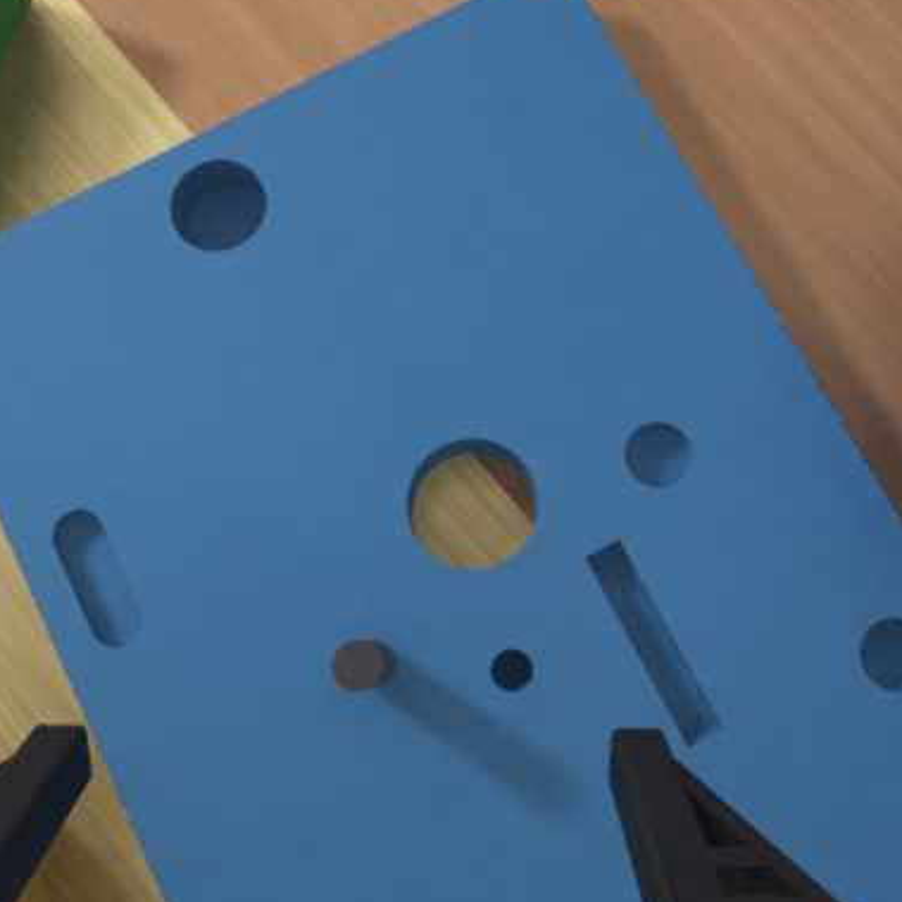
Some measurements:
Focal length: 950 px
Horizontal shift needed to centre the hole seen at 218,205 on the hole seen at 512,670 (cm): 10.9
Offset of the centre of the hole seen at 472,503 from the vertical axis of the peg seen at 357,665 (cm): 3.5
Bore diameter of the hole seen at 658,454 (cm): 1.3
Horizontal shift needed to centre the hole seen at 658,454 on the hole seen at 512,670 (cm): 4.9
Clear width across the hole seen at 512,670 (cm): 0.8
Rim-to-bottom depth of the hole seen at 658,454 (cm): 0.5
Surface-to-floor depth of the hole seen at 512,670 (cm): 1.1
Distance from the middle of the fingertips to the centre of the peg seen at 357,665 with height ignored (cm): 1.1
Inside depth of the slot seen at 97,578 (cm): 0.4
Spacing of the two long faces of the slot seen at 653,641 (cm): 0.7
